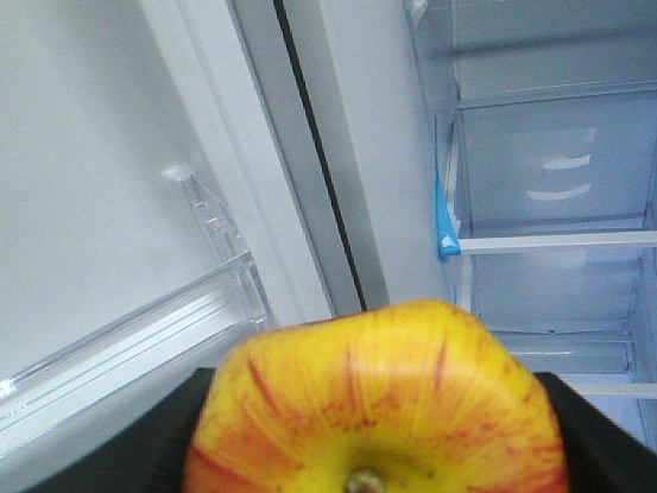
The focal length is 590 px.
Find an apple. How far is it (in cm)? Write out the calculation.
Position in the image: (376, 440)
Edge pixels: (194, 435), (560, 435)
Size in pixels = 560 − 194 = 366 px
Physical size ≈ 5.4 cm
Depth = focal length × physical size ÷ size in pixels = 590 × 5.4 ÷ 366 = 8.7 cm
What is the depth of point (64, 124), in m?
0.258
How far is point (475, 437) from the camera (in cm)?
8.2
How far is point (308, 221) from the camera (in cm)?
35.6
